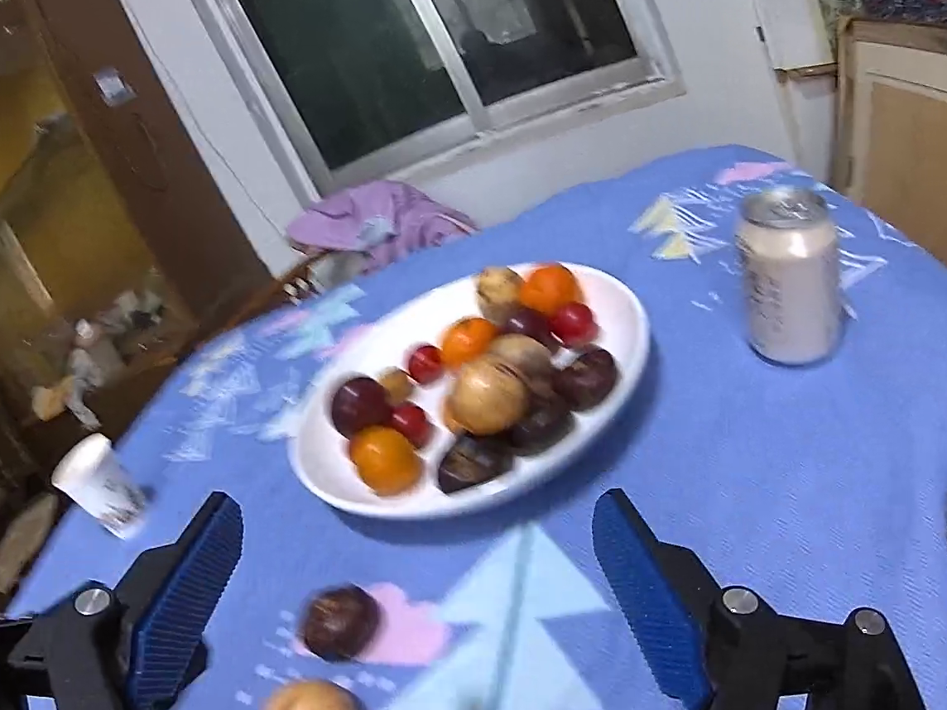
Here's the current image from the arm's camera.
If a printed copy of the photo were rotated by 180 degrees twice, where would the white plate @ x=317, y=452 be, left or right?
Left.
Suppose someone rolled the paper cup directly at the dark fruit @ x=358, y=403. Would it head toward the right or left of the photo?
Right.
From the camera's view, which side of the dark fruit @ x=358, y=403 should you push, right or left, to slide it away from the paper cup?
Left.
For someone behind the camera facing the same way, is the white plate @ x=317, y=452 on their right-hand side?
No.
